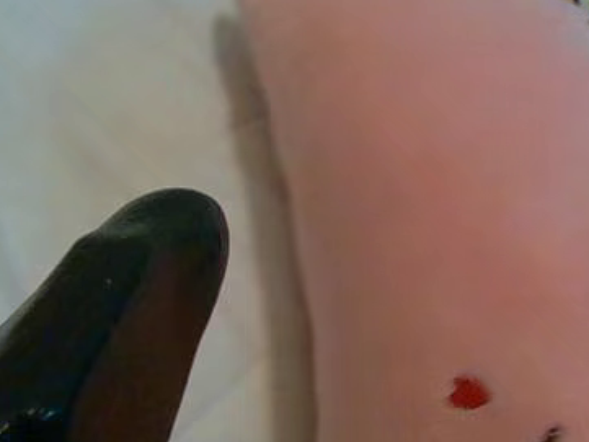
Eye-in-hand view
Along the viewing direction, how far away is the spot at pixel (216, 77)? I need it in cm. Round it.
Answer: About 32 centimetres.
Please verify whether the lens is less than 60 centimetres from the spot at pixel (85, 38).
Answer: yes
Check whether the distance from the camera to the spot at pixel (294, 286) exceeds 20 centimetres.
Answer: yes
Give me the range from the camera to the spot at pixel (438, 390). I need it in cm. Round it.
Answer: Somewhere near 18 centimetres.
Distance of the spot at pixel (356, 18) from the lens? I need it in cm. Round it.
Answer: The depth is 28 centimetres.
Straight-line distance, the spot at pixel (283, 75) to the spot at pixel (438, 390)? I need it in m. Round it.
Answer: 0.16 metres or so.
